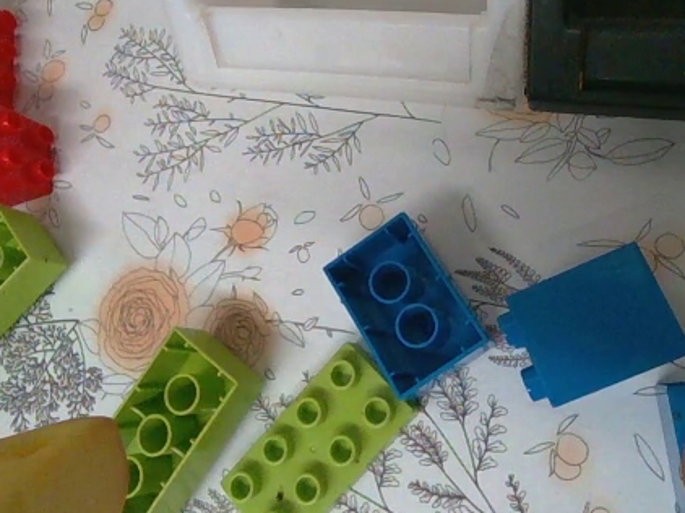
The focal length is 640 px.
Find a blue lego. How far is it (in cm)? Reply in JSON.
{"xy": [419, 327], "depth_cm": 19.6}
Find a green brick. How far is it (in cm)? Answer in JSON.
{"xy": [195, 392], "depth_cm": 21.7}
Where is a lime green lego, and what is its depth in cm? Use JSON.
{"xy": [0, 268], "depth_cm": 24.0}
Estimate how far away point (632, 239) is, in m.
0.200
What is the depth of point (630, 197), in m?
0.203
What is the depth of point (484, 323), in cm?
20.6
